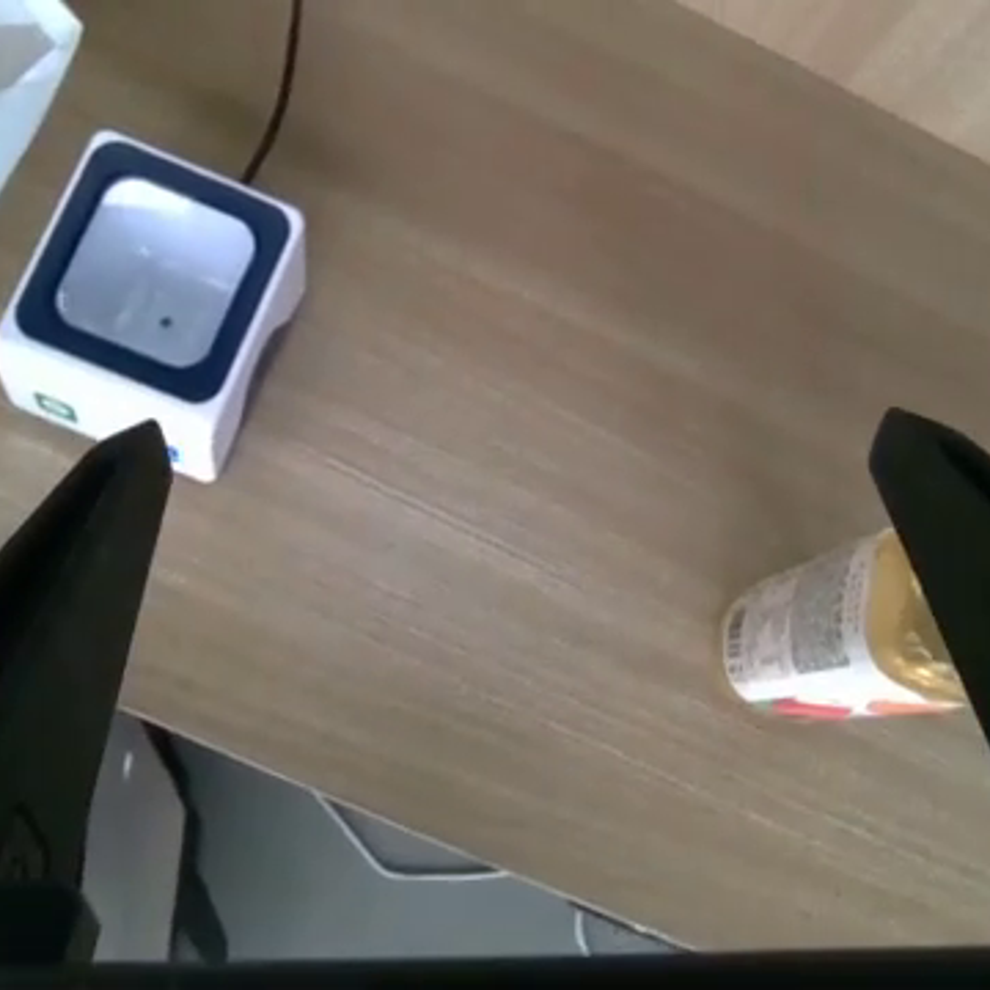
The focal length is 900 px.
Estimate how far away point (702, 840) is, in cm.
41.2
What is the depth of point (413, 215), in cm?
46.2
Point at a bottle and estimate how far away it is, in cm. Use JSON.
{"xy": [837, 655], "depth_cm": 33.5}
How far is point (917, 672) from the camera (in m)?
0.305
